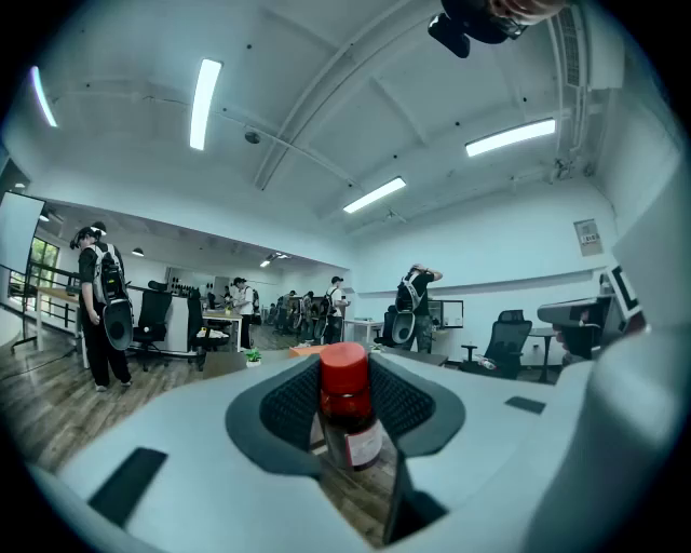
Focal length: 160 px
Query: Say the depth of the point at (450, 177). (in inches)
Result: 93.5 in
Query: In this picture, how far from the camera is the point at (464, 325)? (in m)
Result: 2.514 m
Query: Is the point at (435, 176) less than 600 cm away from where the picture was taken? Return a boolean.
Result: true
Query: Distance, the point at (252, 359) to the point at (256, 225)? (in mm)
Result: 3005 mm
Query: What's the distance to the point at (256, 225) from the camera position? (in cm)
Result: 292.4 cm
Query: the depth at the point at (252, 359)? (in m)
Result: 0.612 m
